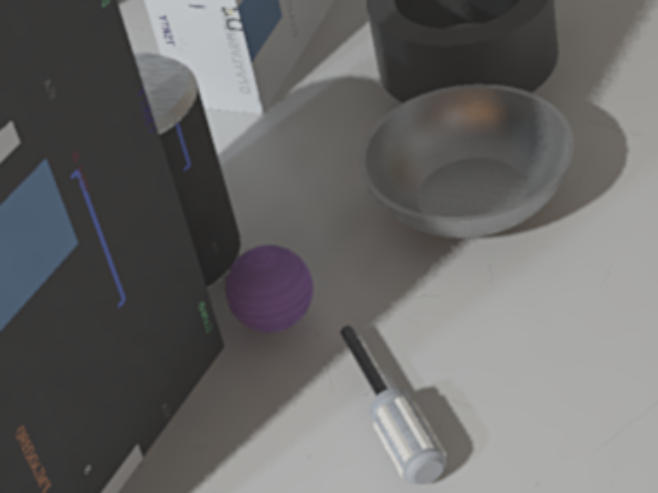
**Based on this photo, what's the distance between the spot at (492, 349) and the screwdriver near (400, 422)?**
7.3 cm.

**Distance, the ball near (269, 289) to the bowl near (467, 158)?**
15.7 cm.

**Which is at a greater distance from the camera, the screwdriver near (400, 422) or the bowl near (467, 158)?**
The bowl.

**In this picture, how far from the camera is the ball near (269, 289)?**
68.9 cm.

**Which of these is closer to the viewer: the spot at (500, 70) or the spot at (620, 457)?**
The spot at (620, 457).

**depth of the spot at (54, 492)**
61.7 cm.

